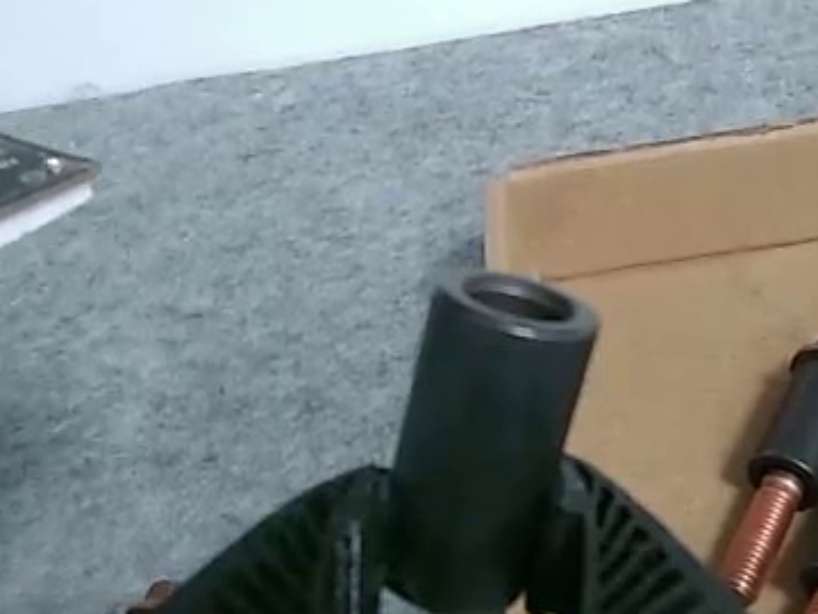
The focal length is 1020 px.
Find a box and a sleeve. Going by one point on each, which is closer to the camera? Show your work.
Box: pixel (757, 194), depth ~ 30.1 cm
Sleeve: pixel (487, 430), depth ~ 11.4 cm
Comparison: 11.4 < 30.1
Answer: sleeve
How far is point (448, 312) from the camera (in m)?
0.114
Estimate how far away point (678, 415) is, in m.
0.268
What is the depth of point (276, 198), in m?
0.382
